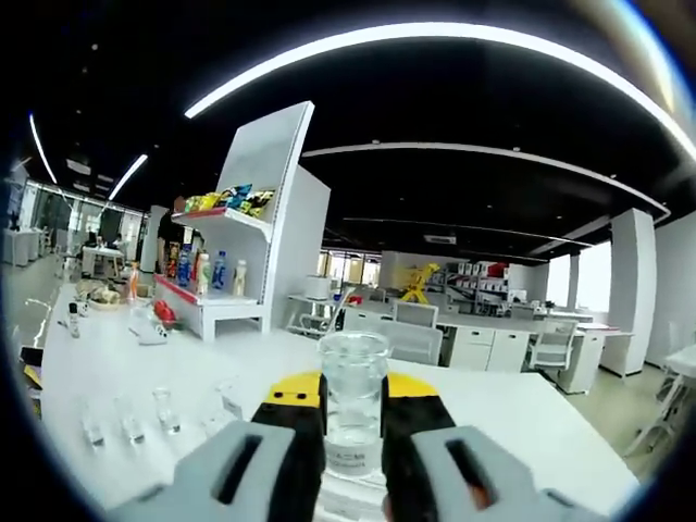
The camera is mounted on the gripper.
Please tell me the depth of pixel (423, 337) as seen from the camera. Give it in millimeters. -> approximately 988 mm
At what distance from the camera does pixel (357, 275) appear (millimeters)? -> approximately 5548 mm
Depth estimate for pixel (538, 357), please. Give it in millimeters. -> approximately 1622 mm
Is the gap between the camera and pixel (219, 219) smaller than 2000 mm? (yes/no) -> yes
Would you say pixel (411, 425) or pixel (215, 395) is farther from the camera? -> pixel (215, 395)
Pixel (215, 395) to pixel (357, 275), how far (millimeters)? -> approximately 5251 mm
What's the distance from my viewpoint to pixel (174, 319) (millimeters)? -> approximately 694 mm
